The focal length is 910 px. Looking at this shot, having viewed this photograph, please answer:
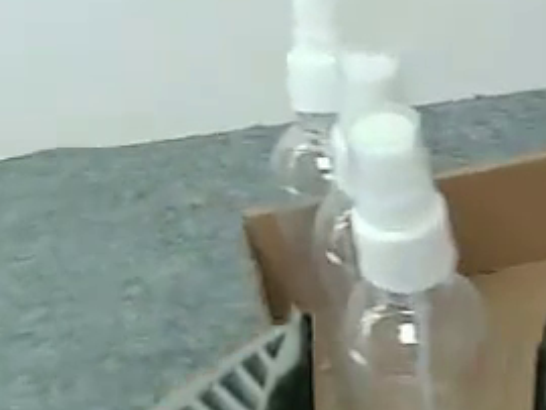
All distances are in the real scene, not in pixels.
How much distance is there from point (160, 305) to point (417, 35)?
0.217 metres

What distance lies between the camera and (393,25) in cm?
48.5

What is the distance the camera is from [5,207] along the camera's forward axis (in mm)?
428

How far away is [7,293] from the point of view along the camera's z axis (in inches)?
15.07

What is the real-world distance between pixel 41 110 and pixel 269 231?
0.733 ft

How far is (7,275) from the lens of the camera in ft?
1.285

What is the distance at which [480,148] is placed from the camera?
433 millimetres

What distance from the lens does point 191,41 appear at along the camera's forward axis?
0.487 m

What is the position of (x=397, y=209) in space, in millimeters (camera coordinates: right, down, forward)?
(29, 1, 209)

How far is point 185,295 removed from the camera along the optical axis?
367 millimetres

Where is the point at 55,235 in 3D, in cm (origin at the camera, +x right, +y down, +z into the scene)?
(-9.1, 1.3, 40.7)

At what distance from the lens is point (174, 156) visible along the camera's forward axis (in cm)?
44.2

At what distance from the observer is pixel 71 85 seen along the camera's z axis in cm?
50.1

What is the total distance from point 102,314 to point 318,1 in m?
0.157

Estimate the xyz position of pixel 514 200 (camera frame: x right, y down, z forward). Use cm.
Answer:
(9.3, -0.1, 34.2)
